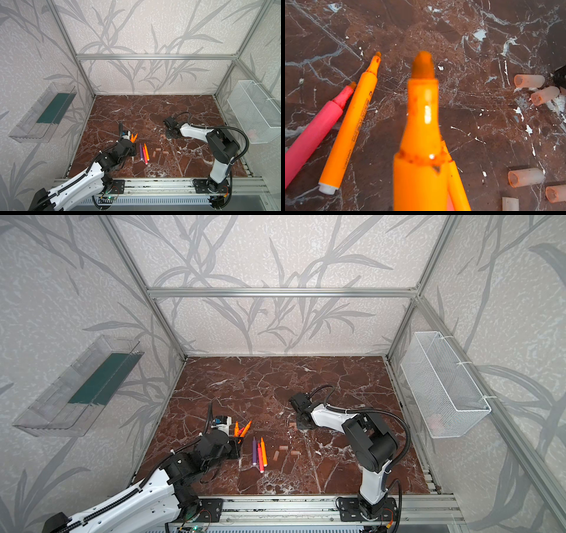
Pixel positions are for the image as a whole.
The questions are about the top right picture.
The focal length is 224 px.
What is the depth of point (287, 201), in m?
0.17
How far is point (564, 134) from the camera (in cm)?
28.5
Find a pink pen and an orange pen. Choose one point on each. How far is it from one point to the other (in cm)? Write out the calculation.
Pink pen: at (296, 157), depth ≈ 16.5 cm
Orange pen: at (350, 126), depth ≈ 18.3 cm
Difference across the image ≈ 3.9 cm
Depth difference = 18.3 - 16.5 = 1.8 cm
Distance = sqrt(difference across the image^2 + depth difference^2) = sqrt(3.9^2 + 1.8^2) = 4.3 cm
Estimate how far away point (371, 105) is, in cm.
20.9
